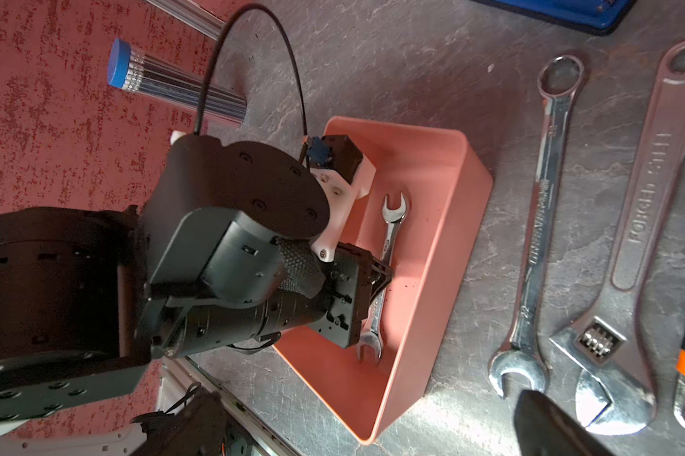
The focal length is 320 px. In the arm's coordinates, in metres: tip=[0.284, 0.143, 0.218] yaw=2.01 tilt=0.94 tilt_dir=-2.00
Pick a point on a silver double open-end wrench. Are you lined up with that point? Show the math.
Silver double open-end wrench: at (393, 224)
Going straight down, the gripper lands at: (541, 345)
Gap right in the picture ~ -0.127 m
Gap up in the picture ~ 0.106 m
Picture right, in the arm's axes = (cos(yaw), sin(yaw)) = (cos(2.01), sin(2.01)) = (-0.425, 0.905)
Picture up, in the arm's axes = (-sin(yaw), cos(yaw)) = (-0.905, -0.425)
Move = gap right * picture right + gap up * picture up = -0.127 * (-0.425, 0.905) + 0.106 * (-0.905, -0.425) = (-0.042, -0.160) m
Goal = tip + move = (0.284, 0.143) + (-0.042, -0.160) = (0.242, -0.017) m
Distance to move = sqrt((-0.042)**2 + (-0.160)**2) = 0.165 m
Lined up (within 0.02 m)? 0.165 >= 0.02, so no
